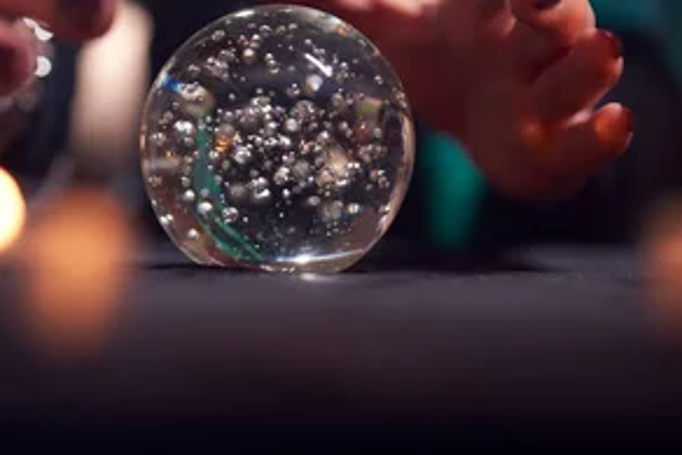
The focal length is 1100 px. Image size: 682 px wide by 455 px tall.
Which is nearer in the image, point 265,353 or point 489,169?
point 265,353

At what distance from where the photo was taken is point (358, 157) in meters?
0.44

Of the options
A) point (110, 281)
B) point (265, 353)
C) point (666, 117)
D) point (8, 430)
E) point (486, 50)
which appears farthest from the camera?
point (666, 117)

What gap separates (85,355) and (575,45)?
1.17 feet

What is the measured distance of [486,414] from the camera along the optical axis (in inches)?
8.1

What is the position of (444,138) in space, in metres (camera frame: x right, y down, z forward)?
(0.09, -0.08, 0.96)

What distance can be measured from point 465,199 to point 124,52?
1.77 feet

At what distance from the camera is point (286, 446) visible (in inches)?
7.9

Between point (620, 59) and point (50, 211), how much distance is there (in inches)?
29.5

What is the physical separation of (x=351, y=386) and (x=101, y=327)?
0.30ft

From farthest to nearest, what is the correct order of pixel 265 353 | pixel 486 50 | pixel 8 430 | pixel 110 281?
pixel 486 50 → pixel 110 281 → pixel 265 353 → pixel 8 430

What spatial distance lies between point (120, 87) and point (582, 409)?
1172 mm

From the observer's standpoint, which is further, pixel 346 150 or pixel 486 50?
pixel 486 50

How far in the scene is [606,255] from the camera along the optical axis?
23.6 inches

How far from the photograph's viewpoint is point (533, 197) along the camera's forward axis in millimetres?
708

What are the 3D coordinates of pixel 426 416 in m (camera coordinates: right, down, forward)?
(0.02, 0.03, 0.21)

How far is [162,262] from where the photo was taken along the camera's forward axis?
53 centimetres

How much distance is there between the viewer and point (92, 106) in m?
1.31

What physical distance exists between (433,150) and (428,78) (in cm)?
31

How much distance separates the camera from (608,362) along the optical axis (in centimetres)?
25

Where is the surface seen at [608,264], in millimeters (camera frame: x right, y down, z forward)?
(123, 17, 526)

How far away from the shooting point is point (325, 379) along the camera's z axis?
0.23 metres

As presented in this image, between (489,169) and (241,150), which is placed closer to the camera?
(241,150)
